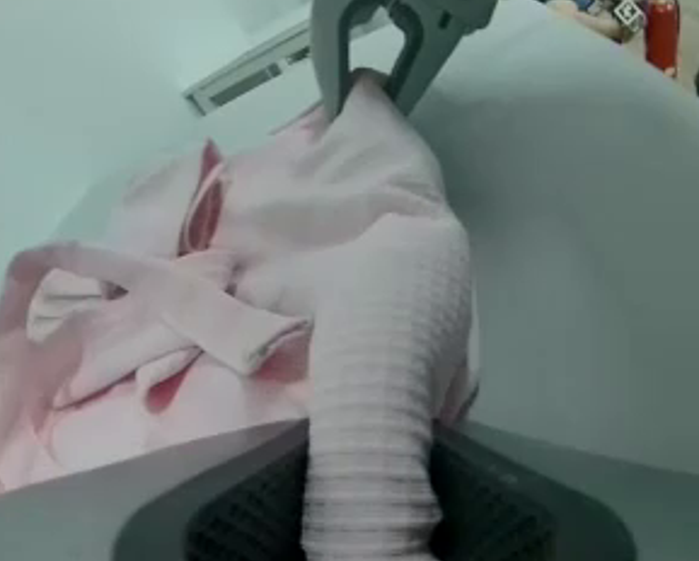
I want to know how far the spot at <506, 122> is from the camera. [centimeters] 22.4
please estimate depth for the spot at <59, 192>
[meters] 0.731
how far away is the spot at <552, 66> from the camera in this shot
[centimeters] 24.6
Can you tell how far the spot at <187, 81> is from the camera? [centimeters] 121.5
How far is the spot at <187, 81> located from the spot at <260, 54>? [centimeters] 35.7
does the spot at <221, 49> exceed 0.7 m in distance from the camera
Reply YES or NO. YES
